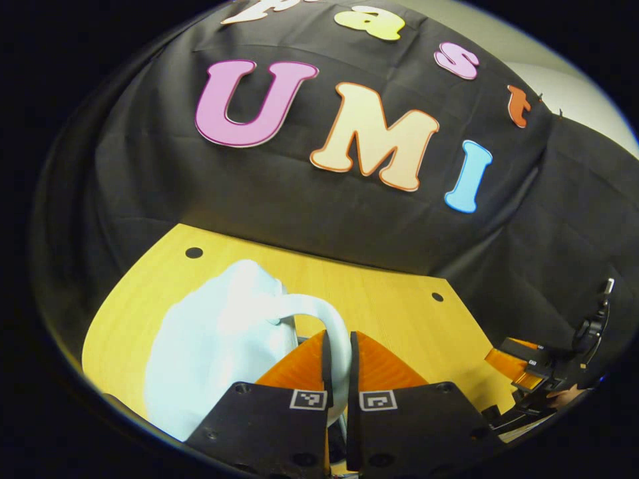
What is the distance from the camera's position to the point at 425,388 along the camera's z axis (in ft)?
0.189

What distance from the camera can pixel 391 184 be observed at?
58.5 cm

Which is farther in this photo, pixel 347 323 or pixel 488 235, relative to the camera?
pixel 488 235

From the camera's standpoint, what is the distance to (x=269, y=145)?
489 mm

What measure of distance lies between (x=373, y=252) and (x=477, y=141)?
1.987 ft

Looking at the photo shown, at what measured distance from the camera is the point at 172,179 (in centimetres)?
51.0

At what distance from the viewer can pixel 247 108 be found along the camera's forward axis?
419mm

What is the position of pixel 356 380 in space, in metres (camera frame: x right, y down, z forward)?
(0.015, 0.075, 0.078)

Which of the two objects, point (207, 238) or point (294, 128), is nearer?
point (294, 128)

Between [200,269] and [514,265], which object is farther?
[514,265]

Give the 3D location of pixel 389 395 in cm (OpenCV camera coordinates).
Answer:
(2.5, 6.9, 5.8)

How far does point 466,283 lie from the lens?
2.408 feet

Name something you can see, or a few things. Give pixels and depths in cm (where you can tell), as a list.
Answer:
- desk (383, 299): 59.8 cm
- suitcase lid (217, 346)

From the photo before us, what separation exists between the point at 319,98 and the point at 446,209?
576 millimetres

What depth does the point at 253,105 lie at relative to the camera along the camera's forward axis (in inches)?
16.43

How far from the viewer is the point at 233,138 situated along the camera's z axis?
1.518 ft

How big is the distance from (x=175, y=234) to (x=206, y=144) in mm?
336

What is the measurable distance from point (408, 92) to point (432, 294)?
30.36 inches
